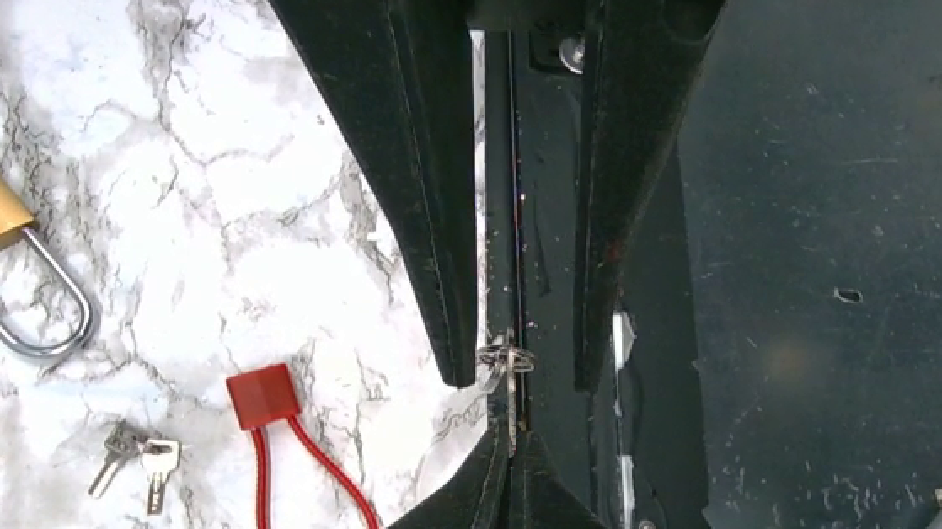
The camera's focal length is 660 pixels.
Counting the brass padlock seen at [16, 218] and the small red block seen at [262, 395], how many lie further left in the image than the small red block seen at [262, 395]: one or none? One.
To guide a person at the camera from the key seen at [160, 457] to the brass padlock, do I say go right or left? Left.
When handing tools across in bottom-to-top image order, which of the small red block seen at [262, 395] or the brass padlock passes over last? The brass padlock.
